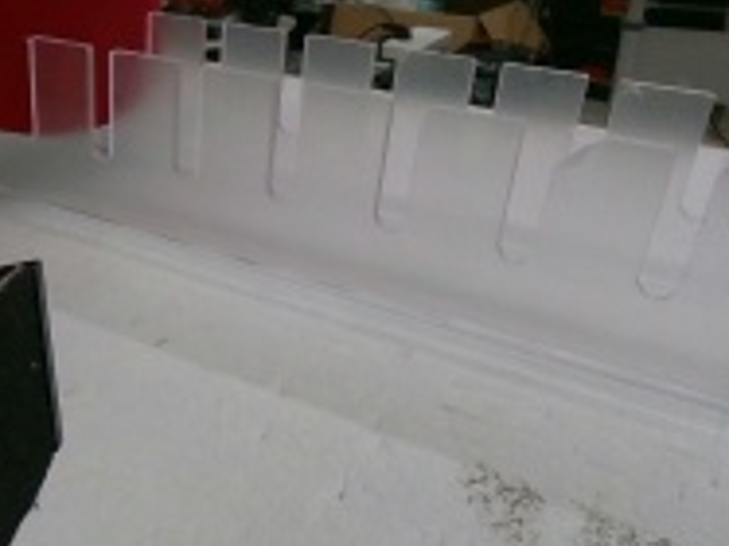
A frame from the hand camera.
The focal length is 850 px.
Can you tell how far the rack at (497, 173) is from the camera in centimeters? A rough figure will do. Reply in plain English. Roughly 24 centimeters.
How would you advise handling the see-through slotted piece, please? Gently, without bending its tabs.
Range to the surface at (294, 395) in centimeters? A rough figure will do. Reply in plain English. 23 centimeters from the camera.
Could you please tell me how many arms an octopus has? An octopus has eight arms.
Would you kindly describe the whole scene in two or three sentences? A transparent or frosted plastic holder with two rows of slotted upright tabs stands on a pale, slightly dirty surface. A red object is at the upper left, and brown cardboard-like items and dark clutter are in the background. A black part juts in from the left edge.
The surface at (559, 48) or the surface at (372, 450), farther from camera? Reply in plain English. The surface at (559, 48) lies farther out.
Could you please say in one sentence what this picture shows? It shows a clear plastic piece with a row of upright slotted tabs standing on a white surface, with some clutter behind it.
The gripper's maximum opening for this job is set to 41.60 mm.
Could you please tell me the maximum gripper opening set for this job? 41.60 mm
